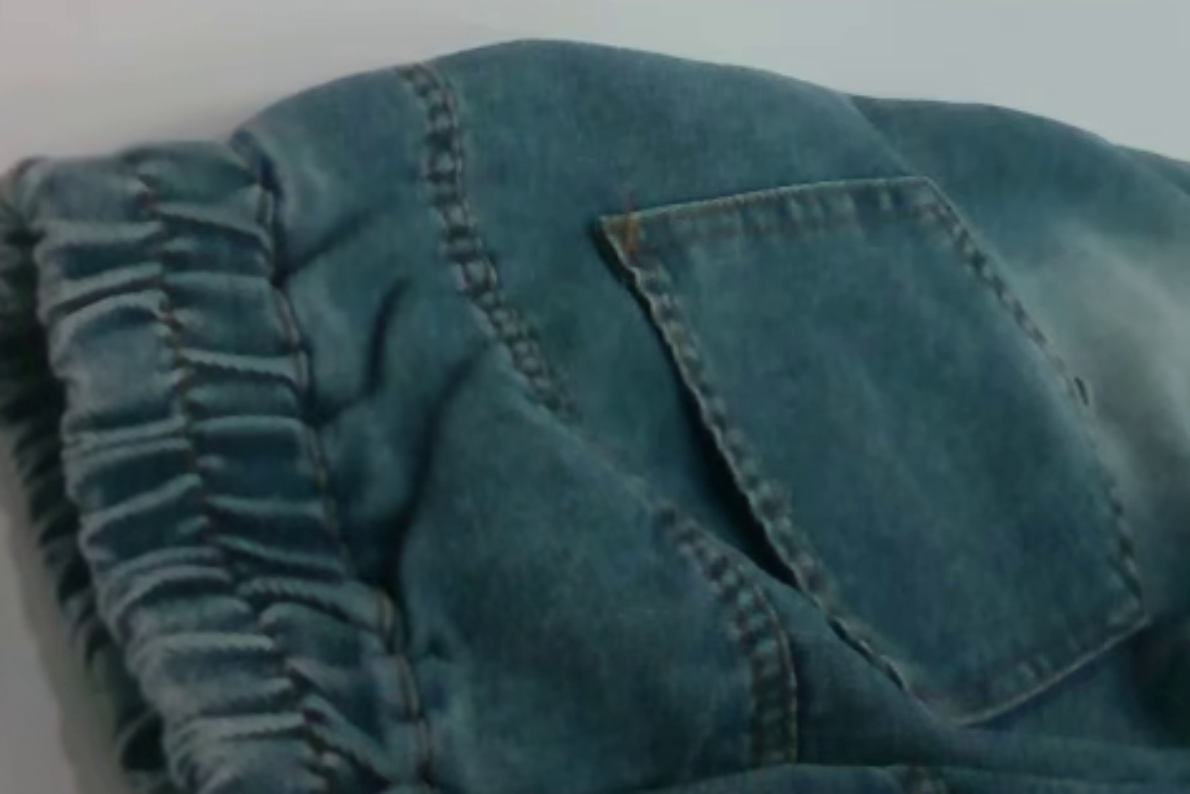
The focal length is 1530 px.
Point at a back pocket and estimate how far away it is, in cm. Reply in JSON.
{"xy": [891, 414], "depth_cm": 32.8}
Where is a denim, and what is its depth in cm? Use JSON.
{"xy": [583, 470], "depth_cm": 25.2}
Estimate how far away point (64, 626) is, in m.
0.216
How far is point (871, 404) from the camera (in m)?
0.326
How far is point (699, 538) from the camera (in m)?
0.252
